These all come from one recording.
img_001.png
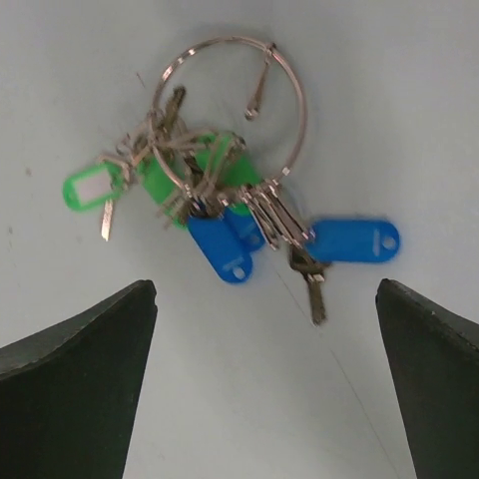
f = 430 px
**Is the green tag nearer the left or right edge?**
Left

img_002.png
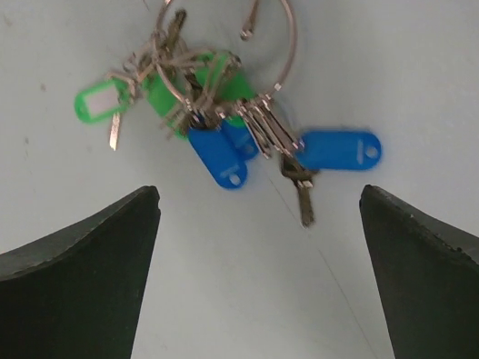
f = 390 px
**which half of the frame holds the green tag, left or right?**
Left

